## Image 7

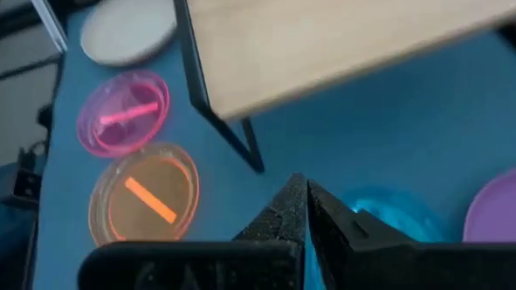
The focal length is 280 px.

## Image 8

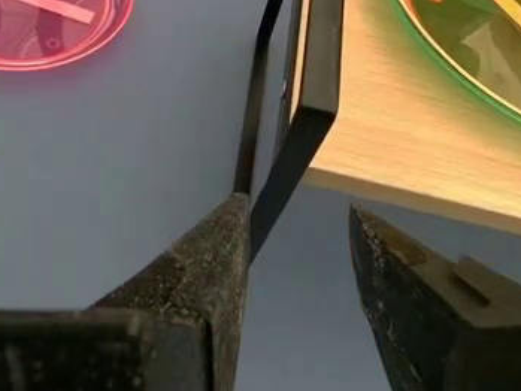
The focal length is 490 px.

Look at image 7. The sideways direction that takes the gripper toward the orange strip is left.
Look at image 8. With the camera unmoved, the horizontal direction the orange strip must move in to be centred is left.
